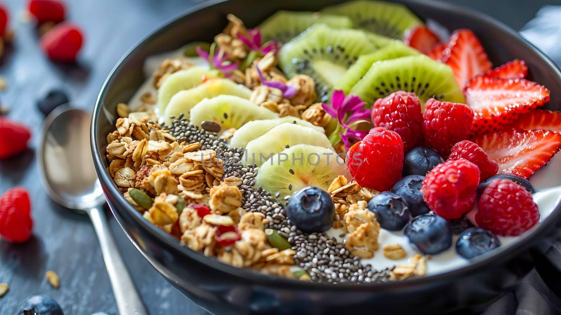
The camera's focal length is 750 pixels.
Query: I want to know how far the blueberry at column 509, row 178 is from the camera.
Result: Maybe 10.5 in.
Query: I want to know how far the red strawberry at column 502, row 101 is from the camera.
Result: Maybe 11.8 in.
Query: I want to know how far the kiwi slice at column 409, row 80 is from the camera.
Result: Maybe 12.3 in.
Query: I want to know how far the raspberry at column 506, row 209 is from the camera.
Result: Maybe 9.8 in.
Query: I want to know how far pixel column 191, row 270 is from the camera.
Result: Maybe 9.3 in.
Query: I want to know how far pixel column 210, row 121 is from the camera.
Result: Maybe 11.6 in.
